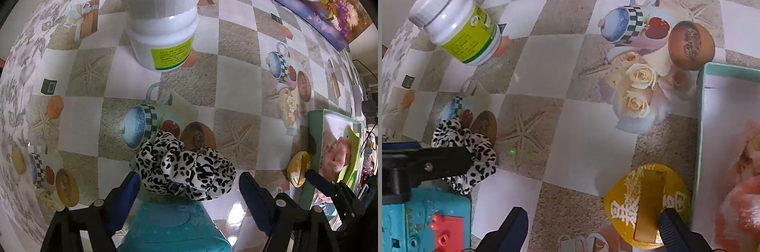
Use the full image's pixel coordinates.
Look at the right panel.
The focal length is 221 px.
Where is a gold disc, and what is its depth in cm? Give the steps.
Location: (645, 203)
Edge pixels: (618, 234), (679, 175)
Span in the image = √((679 - 618)² + (234 - 175)²) = 85 px
True span ≈ 5.0 cm
Depth = focal length × true span / span in the image = 221 × 5.0 / 85 = 13.0 cm
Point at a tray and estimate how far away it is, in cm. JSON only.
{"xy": [700, 113], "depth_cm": 11.2}
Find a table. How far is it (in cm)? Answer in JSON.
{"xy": [572, 127], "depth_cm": 16.4}
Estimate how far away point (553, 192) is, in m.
0.16
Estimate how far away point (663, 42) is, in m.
0.16
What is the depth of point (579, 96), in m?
0.17
